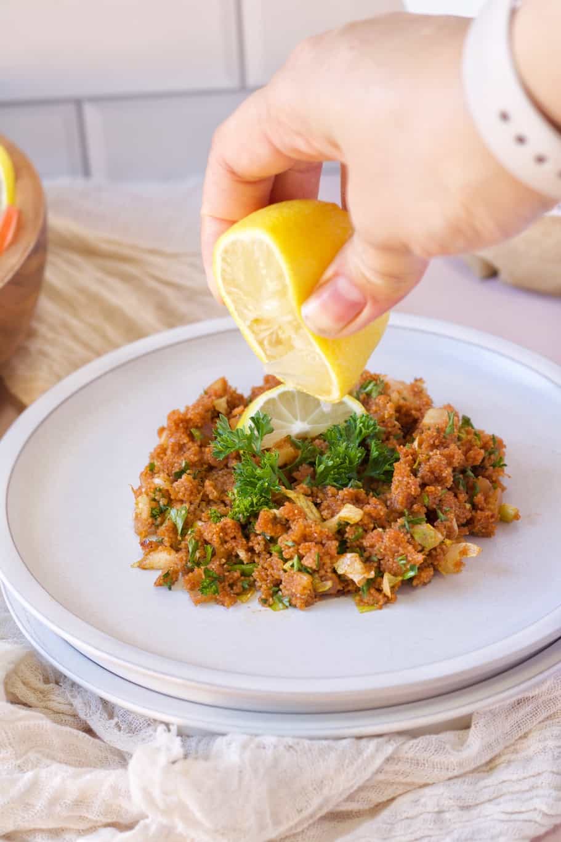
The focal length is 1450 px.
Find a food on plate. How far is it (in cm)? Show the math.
Location: (314, 496)
Opposite edges: (136, 510), (503, 476)
Apparent size = sqrt((503 - 136)**2 + (510 - 476)**2) = 369 px
True size ~ 14.3 cm
Depth = focal length * true size / apparent size = 1450 * 14.3 / 369 = 56.2 cm
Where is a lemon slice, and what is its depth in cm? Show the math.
Location: (281, 290)
Opposite edges: (261, 209), (326, 400)
Apparent size = sqrt((326 - 261)**2 + (400 - 209)**2) = 202 px
True size ~ 7.4 cm
Depth = focal length * true size / apparent size = 1450 * 7.4 / 202 = 53.1 cm
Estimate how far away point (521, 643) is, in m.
0.51
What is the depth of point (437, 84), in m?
0.42
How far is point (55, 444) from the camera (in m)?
0.64
